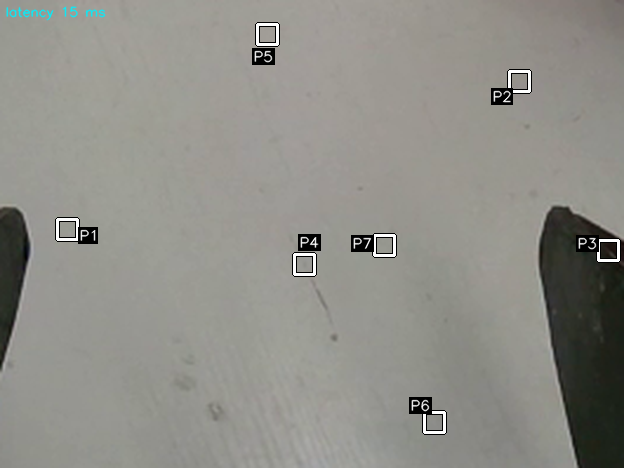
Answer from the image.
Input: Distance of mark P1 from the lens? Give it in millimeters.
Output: 350 millimeters
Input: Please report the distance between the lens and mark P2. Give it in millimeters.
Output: 323 millimeters
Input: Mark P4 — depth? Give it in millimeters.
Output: 328 millimeters
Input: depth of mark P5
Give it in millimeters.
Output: 347 millimeters
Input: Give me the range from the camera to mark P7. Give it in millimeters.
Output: 322 millimeters
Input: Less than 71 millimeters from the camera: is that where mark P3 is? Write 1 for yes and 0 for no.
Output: 0
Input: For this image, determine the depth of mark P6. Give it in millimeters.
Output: 308 millimeters
